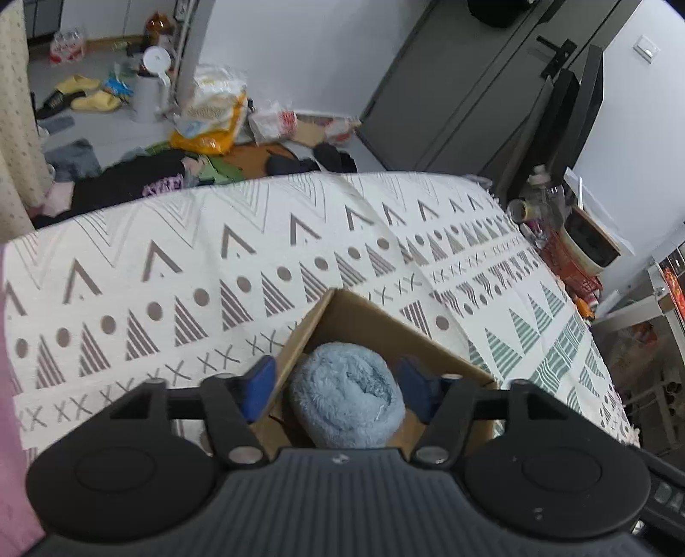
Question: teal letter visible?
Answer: nope

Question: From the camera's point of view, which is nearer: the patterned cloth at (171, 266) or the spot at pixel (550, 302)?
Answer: The closer one is the patterned cloth at (171, 266).

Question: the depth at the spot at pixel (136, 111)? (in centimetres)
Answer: Its depth is about 92.7 centimeters.

